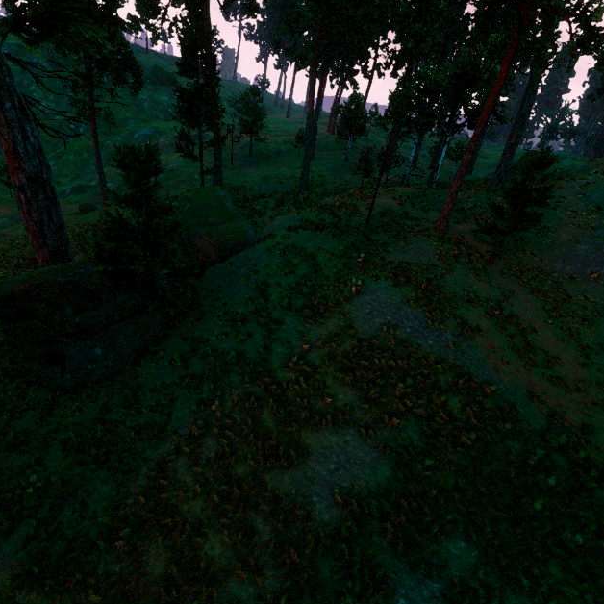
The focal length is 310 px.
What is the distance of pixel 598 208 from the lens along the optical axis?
20.4 m

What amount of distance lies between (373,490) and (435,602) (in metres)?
2.54

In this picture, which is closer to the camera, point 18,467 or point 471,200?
point 18,467

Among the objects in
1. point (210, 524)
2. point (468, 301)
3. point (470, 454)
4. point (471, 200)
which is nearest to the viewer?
point (210, 524)

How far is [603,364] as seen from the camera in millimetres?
14130

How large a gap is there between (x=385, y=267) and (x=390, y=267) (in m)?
0.29

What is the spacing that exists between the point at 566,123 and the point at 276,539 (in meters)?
107

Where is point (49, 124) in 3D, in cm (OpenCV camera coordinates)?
(-4274, -3007, 5236)

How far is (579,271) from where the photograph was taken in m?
18.5

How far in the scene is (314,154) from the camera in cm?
4947

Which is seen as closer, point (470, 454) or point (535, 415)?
point (470, 454)

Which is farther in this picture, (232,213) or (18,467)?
(232,213)

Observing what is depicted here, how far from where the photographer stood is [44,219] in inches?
582

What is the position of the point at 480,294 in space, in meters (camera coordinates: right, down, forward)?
(8.43, -0.35, 14.50)

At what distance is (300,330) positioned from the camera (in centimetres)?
1290

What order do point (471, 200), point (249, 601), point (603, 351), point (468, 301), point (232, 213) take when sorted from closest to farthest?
1. point (249, 601)
2. point (468, 301)
3. point (603, 351)
4. point (232, 213)
5. point (471, 200)

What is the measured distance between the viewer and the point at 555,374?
43.2ft

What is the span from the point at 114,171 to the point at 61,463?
1648 inches

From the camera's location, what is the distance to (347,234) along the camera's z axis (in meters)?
18.9

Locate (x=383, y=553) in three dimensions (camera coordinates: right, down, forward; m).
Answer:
(2.02, 6.23, 7.60)

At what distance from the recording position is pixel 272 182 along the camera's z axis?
35770 millimetres

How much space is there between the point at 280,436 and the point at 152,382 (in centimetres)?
641

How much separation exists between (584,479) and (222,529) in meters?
10.8
